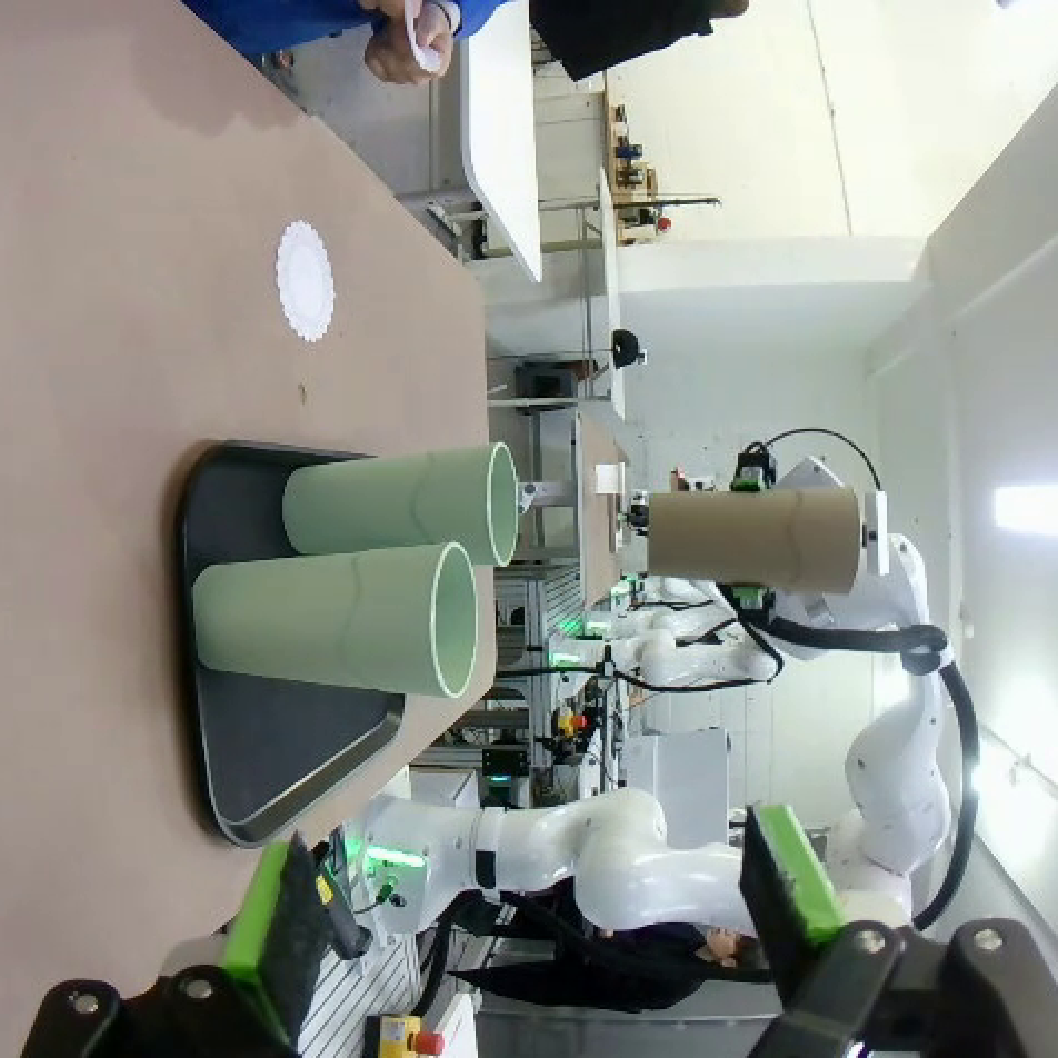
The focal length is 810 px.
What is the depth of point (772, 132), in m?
3.984
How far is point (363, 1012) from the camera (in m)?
0.952
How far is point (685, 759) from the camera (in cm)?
259.5
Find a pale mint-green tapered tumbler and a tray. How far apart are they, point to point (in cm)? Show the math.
Pale mint-green tapered tumbler: pixel (385, 616), depth ≈ 40.7 cm
Tray: pixel (272, 743), depth ≈ 53.3 cm
Gap in the image plane ≈ 15.0 cm
Depth gap = 53.3 - 40.7 = 12.6 cm
Distance = sqrt(gap in the image plane^2 + depth gap^2) = sqrt(15.0^2 + 12.6^2) = 19.6 cm
